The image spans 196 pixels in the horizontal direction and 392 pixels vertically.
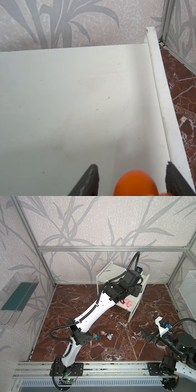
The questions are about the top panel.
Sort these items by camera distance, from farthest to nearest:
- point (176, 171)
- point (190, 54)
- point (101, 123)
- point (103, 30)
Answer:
point (190, 54) → point (103, 30) → point (101, 123) → point (176, 171)

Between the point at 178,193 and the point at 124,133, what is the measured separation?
0.072 m

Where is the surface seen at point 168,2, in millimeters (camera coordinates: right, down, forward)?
(288, -370, 523)

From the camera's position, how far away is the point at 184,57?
0.609m

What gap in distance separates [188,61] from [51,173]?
27.17 inches

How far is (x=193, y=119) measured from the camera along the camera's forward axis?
434mm

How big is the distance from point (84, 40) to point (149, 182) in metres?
0.499

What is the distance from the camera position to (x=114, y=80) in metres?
0.164

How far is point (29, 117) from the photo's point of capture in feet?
0.539

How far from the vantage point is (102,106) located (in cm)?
15.2

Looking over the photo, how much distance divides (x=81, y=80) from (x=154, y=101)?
0.282 feet

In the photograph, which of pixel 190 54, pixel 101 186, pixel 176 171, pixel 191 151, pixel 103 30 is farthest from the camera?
pixel 190 54

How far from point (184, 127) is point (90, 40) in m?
0.432

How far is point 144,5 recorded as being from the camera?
512mm

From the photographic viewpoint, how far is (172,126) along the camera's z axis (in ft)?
0.341

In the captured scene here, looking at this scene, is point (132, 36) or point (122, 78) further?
point (132, 36)

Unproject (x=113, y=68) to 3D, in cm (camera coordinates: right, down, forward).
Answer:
(2.0, -3.3, 17.3)

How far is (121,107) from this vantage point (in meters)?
0.147

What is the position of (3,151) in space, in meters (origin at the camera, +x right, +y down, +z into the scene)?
(-0.080, 0.044, 0.153)

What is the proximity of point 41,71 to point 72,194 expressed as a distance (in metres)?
0.149

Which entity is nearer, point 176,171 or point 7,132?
point 176,171

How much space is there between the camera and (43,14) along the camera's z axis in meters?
0.411
